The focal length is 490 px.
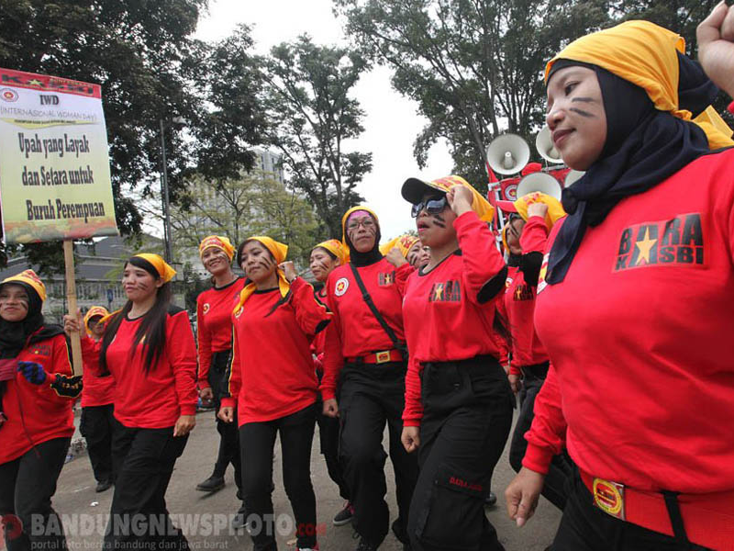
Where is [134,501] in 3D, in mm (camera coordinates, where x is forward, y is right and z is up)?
(3172, -1472, -1435)

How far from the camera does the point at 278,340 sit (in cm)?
361

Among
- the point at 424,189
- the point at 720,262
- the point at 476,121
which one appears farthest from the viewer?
the point at 476,121

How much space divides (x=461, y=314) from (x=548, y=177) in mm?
8650

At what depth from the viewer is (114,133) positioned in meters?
14.0

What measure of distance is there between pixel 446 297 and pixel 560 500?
137 cm

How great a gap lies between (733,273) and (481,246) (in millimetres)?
1510

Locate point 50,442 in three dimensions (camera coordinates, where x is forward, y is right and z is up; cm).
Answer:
(363, -228, -120)

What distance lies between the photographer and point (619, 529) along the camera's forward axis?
52.1 inches

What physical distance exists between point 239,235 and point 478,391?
25502 mm

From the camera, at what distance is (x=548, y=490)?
9.27 feet

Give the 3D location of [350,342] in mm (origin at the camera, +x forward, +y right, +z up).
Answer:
(3796, -128, -522)

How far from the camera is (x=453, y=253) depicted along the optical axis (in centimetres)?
299

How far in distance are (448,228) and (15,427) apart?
3328 millimetres

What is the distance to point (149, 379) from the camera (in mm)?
3562

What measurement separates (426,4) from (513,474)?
671 inches

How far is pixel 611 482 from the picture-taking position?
52.9 inches

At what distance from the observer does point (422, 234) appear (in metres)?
3.09

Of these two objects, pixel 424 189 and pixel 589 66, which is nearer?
pixel 589 66

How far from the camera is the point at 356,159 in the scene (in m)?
24.7

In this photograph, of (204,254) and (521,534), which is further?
(204,254)

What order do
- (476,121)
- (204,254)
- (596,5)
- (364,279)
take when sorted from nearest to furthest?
(364,279) < (204,254) < (596,5) < (476,121)

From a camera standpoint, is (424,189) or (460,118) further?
(460,118)
